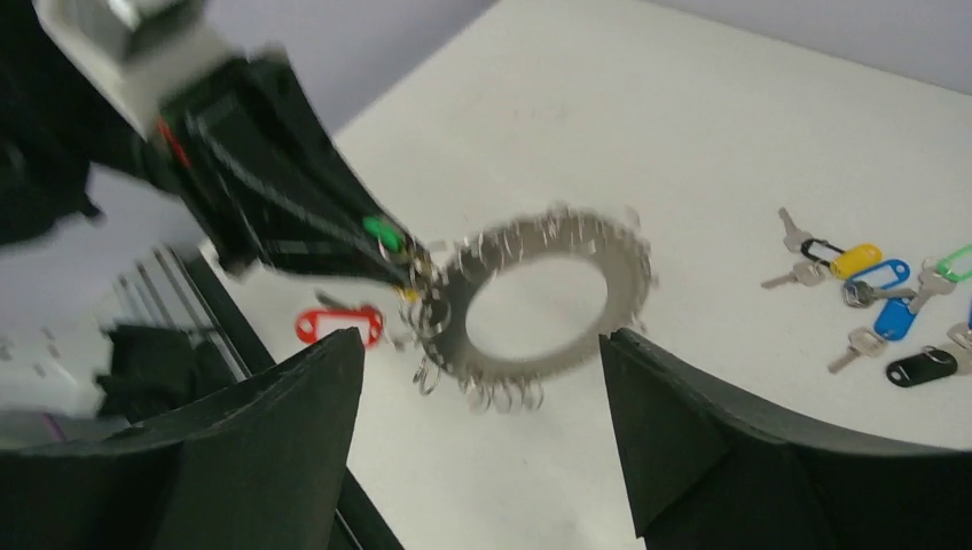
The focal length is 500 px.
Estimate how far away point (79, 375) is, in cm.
41.1
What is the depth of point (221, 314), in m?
0.622
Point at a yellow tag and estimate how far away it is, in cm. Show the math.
Location: (862, 257)
Opposite edges: (832, 271), (878, 249)
Size in pixels = sqrt((878 - 832)**2 + (271 - 249)**2) = 51 px
Real size ~ 4.7 cm
Distance from the camera = focal length * real size / size in pixels = 500 * 4.7 / 51 = 46.1 cm
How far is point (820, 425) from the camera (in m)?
0.078
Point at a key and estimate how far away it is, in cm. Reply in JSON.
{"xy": [865, 346], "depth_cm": 40.7}
